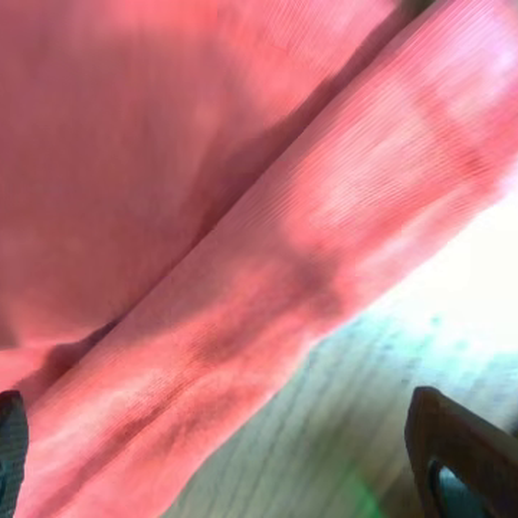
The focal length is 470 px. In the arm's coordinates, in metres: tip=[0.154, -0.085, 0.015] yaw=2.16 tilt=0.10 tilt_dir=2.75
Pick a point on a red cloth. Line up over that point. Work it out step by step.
Red cloth: at (174, 167)
Going straight down, the gripper lands at: (203, 352)
Gap right in the picture ≈ -0.007 m
Gap up in the picture ≈ 0.048 m
Picture right, in the arm's axes = (cos(yaw), sin(yaw)) = (cos(2.16), sin(2.16)) = (-0.556, 0.831)
Picture up, in the arm's axes = (-sin(yaw), cos(yaw)) = (-0.831, -0.556)
Move = gap right × picture right + gap up × picture up = -0.007 × (-0.556, 0.831) + 0.048 × (-0.831, -0.556) = (-0.036, -0.033) m
Goal = tip + move = (0.154, -0.085) + (-0.036, -0.033) = (0.118, -0.118) m
Distance to move = √((-0.036)² + (-0.033)²) = 0.049 m
Lined up to begin with (within 0.02 m)? 0.049 ≥ 0.02, so no
